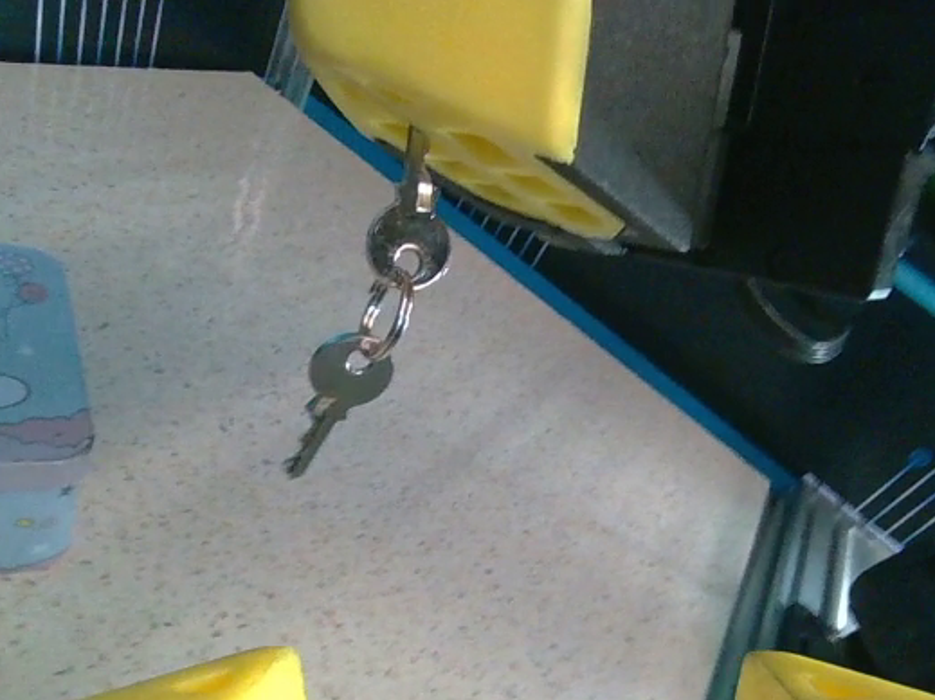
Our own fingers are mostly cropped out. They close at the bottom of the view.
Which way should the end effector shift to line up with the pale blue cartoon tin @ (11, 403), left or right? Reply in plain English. The pale blue cartoon tin is positioned to the gripper's left.
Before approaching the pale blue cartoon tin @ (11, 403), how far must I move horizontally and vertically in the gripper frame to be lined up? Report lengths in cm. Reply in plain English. To line the gripper up with the pale blue cartoon tin @ (11, 403) in its own frame, it should move 19.0cm to the left and 3.7cm down.
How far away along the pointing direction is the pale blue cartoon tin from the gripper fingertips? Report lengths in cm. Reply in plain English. Moving straight along its axis, the tool tip reaches the level of the pale blue cartoon tin after 16.4cm.
